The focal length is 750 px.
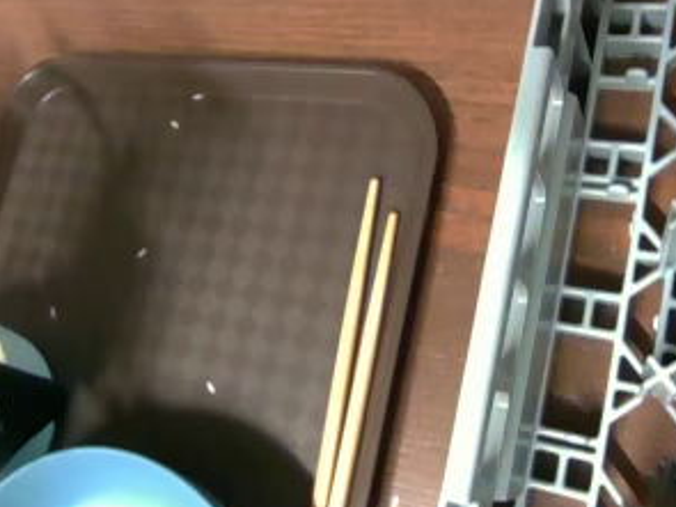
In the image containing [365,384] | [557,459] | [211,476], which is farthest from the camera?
[211,476]

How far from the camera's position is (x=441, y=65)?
38.6cm

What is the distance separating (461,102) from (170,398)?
0.217m

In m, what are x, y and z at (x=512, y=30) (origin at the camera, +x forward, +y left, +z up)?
(0.377, -0.088, 0.112)

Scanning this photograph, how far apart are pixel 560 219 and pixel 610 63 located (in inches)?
3.35

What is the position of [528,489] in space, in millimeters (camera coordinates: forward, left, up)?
(315, -80, -100)

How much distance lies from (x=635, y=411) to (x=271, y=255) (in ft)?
0.624

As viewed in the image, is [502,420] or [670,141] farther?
[670,141]

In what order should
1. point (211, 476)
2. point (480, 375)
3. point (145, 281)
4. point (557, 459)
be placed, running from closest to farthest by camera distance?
1. point (480, 375)
2. point (557, 459)
3. point (211, 476)
4. point (145, 281)

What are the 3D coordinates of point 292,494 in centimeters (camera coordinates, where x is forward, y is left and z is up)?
(36.0, 2.2, -11.7)

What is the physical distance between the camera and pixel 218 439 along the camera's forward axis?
382 mm

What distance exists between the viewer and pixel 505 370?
272 millimetres

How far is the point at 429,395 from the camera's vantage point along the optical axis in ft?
1.144

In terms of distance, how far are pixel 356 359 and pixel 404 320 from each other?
3.0 cm

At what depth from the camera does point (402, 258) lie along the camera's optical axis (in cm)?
36.4

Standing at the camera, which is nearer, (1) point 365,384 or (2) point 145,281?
(1) point 365,384

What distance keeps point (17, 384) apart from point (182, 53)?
0.216 meters

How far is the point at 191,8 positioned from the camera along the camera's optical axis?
45.8 centimetres

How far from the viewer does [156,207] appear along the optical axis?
428 millimetres

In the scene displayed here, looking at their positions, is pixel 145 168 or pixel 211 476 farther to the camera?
pixel 145 168

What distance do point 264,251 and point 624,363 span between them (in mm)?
185

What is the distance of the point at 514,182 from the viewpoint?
25.8 centimetres

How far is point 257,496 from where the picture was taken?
0.367m
